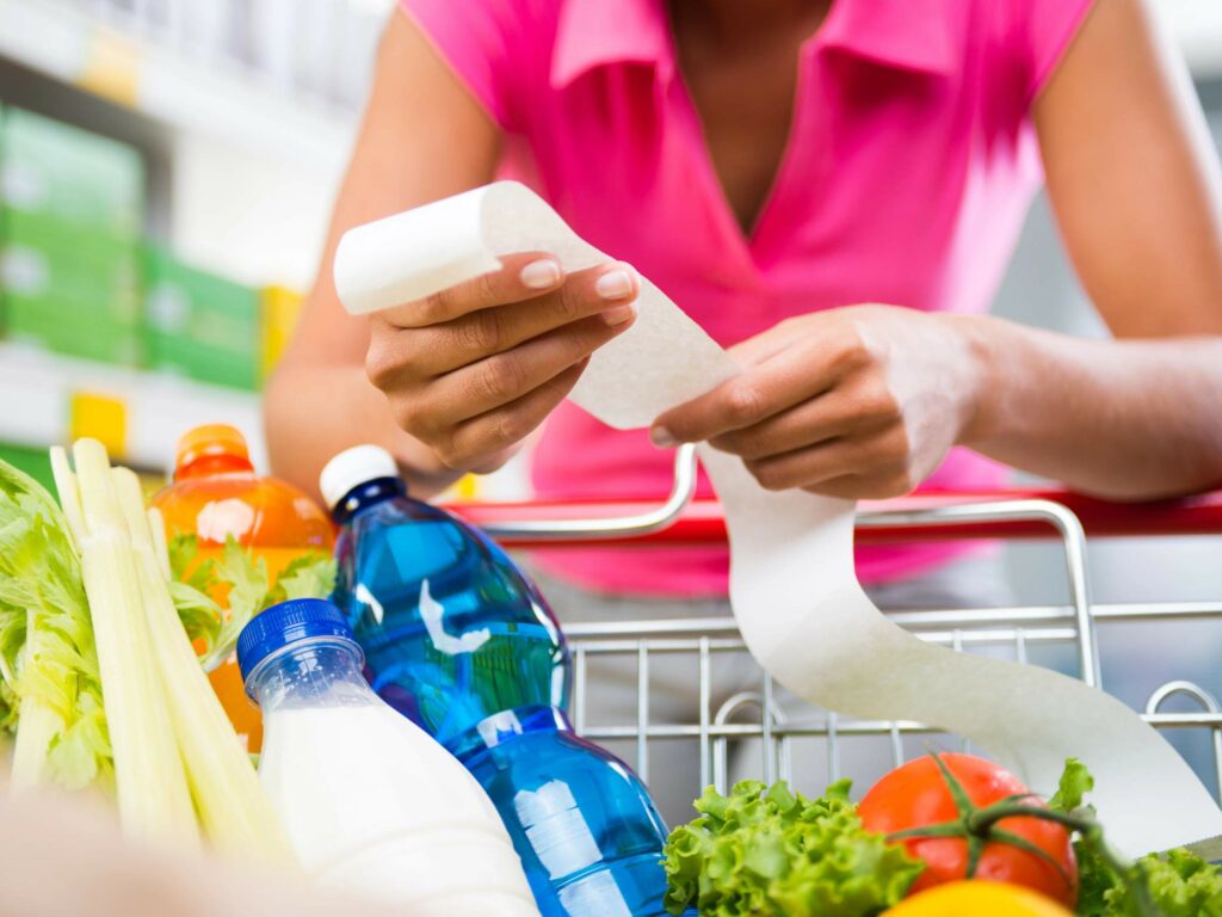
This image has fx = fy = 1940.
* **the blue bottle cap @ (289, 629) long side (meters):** 0.040
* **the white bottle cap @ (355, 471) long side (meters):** 0.034
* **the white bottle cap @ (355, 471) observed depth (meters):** 0.825
